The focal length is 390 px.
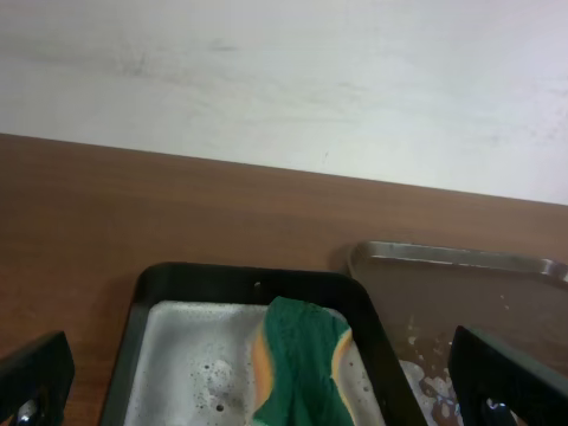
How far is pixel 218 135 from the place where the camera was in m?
0.597

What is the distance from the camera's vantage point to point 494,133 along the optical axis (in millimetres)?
632

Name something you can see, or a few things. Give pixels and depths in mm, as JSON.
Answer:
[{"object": "sponge", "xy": [297, 362], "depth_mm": 263}]

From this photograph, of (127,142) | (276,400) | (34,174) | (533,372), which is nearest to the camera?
(533,372)

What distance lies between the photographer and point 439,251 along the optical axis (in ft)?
1.513

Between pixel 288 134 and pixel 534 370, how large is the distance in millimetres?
557

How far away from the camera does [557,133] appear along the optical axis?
641 mm

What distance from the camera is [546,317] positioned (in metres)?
0.404

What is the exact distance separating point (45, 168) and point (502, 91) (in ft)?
2.203

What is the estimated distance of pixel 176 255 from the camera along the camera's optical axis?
0.389m

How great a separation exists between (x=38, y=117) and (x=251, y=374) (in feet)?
1.709

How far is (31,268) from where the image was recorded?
335mm

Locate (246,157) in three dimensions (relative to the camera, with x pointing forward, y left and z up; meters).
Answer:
(0.620, 0.061, 0.089)

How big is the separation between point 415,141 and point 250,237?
346 millimetres

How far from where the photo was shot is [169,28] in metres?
0.516

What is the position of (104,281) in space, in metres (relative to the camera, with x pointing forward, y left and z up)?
(0.337, 0.162, -0.061)

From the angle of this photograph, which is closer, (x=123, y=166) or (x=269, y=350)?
(x=269, y=350)

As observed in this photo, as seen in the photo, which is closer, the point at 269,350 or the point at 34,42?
the point at 269,350
